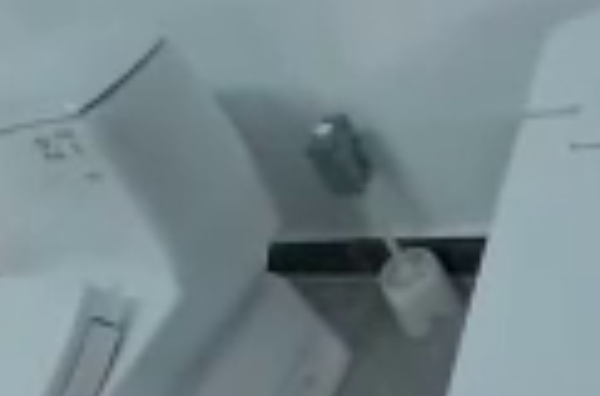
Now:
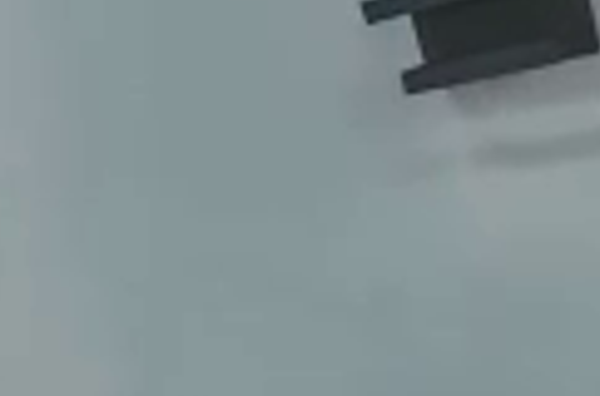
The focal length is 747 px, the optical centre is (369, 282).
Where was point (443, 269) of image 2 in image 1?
out of view
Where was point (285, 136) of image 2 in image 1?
out of view
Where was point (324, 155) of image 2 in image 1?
out of view
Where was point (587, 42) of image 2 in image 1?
out of view
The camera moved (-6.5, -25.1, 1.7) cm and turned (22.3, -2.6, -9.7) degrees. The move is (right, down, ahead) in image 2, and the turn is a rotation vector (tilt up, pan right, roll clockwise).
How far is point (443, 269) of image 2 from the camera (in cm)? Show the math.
Match in image 1: out of view, so can't triangulate
Depth ~ 78.9 cm
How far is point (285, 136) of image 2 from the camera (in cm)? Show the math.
Match in image 1: out of view, so can't triangulate
Depth ~ 81.8 cm
